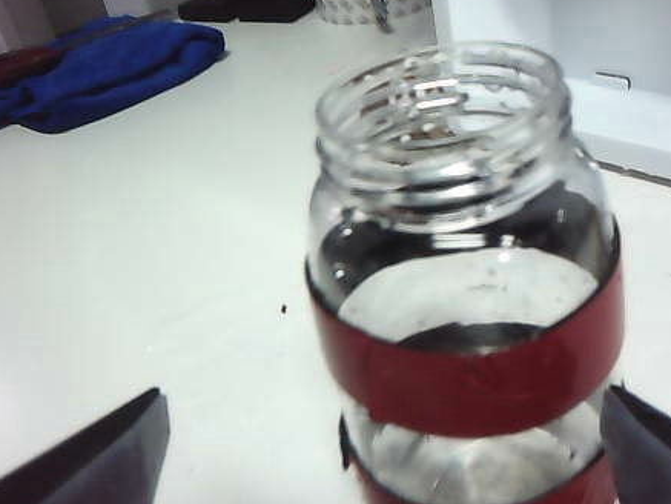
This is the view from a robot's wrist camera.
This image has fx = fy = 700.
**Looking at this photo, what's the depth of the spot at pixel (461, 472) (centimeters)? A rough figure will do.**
I'd estimate 14 cm.

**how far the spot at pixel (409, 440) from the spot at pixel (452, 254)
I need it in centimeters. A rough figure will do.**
It comes to 4 cm.

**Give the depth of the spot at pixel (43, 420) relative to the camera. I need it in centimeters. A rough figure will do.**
It's about 27 cm away.

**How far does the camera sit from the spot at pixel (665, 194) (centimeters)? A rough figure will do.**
30 cm from the camera.

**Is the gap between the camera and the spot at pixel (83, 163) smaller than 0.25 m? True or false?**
False.

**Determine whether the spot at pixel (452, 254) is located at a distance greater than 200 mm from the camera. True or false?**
False.

